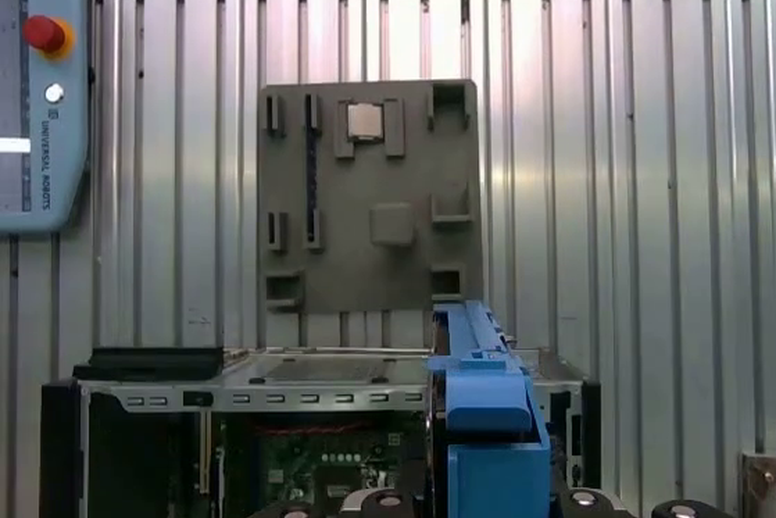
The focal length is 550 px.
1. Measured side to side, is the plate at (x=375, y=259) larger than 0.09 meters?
Yep
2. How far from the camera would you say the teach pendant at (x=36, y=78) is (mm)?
Close to 495 millimeters.
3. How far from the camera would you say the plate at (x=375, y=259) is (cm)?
Depth: 52.0 centimeters.
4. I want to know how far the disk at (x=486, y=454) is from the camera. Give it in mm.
The camera is 115 millimeters from the disk at (x=486, y=454).
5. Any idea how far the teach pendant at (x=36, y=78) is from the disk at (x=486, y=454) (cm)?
Estimated: 57.1 centimeters.
